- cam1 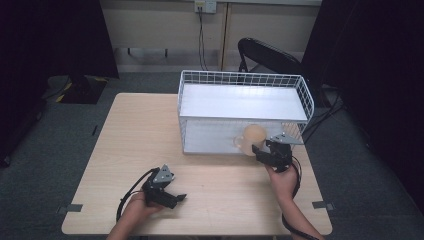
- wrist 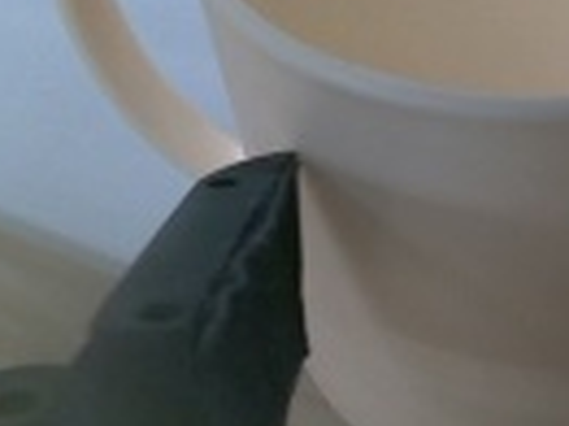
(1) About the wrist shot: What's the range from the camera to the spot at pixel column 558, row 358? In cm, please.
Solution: approx. 12.3 cm
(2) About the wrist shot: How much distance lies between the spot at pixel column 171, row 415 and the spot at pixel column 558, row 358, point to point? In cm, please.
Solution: approx. 6.7 cm
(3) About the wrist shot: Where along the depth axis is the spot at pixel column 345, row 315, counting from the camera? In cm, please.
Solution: approx. 12.4 cm
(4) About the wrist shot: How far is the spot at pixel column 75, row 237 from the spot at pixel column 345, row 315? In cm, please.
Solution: approx. 9.8 cm
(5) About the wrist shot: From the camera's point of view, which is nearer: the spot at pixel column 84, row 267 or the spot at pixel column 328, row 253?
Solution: the spot at pixel column 328, row 253
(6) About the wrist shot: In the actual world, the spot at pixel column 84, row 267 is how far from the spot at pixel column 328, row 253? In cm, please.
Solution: approx. 11.9 cm
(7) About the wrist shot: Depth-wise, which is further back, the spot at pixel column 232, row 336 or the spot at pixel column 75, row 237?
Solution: the spot at pixel column 75, row 237
